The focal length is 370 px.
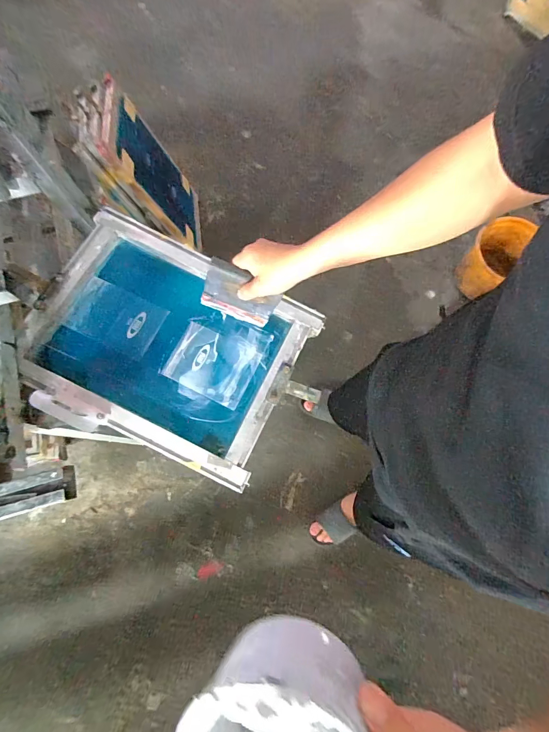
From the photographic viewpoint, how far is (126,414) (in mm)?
657

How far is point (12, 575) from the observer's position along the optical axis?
4.281ft

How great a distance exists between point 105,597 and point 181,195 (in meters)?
1.540

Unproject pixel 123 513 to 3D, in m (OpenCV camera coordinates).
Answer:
(-0.539, 0.526, 1.323)

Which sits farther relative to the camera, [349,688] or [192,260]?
[192,260]

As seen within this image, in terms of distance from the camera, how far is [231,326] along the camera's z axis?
742mm

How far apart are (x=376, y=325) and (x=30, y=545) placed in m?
1.513

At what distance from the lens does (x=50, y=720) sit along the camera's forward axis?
3.926 feet

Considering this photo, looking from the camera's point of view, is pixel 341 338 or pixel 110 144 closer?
pixel 110 144

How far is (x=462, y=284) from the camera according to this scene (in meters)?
1.489

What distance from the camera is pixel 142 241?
2.448 ft

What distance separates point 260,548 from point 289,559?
10.6 cm

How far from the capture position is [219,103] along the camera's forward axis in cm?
171.7

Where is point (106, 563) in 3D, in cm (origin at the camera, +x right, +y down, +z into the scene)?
(-59.1, 69.4, 130.2)

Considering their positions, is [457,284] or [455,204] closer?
[455,204]

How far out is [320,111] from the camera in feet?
5.598

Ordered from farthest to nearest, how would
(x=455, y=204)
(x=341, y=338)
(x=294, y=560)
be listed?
(x=341, y=338) → (x=294, y=560) → (x=455, y=204)

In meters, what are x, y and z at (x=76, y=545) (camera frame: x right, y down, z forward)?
(-0.696, 0.630, 1.301)

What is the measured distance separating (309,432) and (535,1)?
7.884ft

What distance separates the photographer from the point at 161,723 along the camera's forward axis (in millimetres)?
1158

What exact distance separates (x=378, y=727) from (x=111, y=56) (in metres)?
2.442

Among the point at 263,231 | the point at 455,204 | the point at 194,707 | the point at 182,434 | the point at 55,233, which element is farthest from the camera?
the point at 263,231

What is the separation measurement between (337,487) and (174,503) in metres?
0.582
